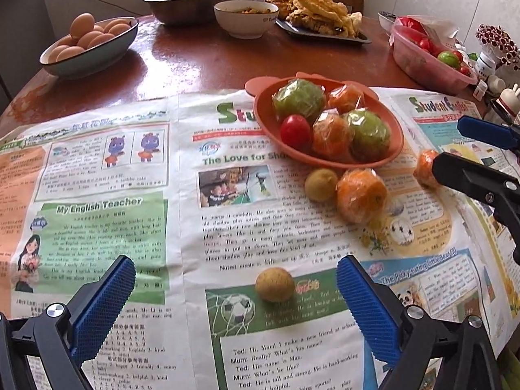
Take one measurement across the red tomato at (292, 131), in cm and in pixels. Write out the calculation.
True size ≈ 2.8 cm
Edges: (279, 131), (311, 131)
Apparent size = 311 − 279 = 32 px
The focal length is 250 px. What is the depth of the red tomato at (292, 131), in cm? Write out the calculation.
Distance = focal length × true size ÷ apparent size = 250 × 2.8 ÷ 32 = 21.9 cm
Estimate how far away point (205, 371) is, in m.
0.124
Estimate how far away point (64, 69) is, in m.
0.278
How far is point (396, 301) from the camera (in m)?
0.072
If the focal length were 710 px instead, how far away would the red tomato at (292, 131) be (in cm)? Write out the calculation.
Distance = focal length × true size ÷ apparent size = 710 × 2.8 ÷ 32 = 62.1 cm
